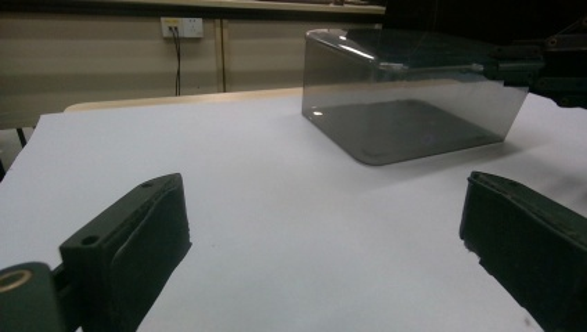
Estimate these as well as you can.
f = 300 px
Input: Which is the closer of the two, pixel (326,205) or pixel (481,79)?
Output: pixel (326,205)
Input: what is distance of pixel (49,180) to the camera
Output: approximately 0.251 m
Input: If I'm looking through this camera, how far away is pixel (392,38)?
Output: approximately 0.360 m
Input: In this image, which is closer: pixel (341,116) or pixel (506,231)?
Output: pixel (506,231)
Input: How far do you reckon pixel (506,231) is from pixel (392,38)?
Output: approximately 0.337 m
